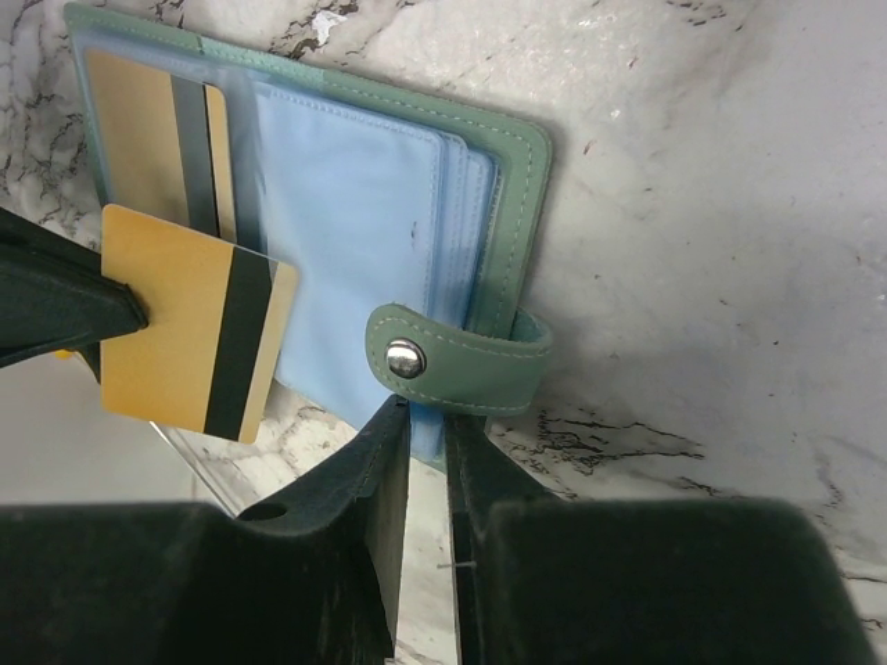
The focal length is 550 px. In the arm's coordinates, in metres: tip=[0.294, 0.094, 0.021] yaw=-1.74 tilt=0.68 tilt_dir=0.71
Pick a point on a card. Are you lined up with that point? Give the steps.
Card: pixel (196, 373)
Spot straight below the gripper: (426, 407)
Gap right in the image ≈ -0.082 m
Gap up in the image ≈ -0.005 m (measured parallel to the ground, though from here the point appears above the landing spot)
Image right, in the arm's axes = (cos(yaw), sin(yaw)) = (cos(-1.74), sin(-1.74)) = (-0.168, -0.986)
Image up, in the arm's axes = (-sin(yaw), cos(yaw)) = (0.986, -0.168)
Move = gap right × image right + gap up × image up = -0.082 × (-0.168, -0.986) + (-0.005) × (0.986, -0.168) = (0.009, 0.082) m
Goal = tip + move = (0.294, 0.094) + (0.009, 0.082) = (0.303, 0.176) m
Distance to move = √(0.009² + 0.082²) = 0.082 m
Lined up (within 0.02 m)? 0.082 ≥ 0.02, so no
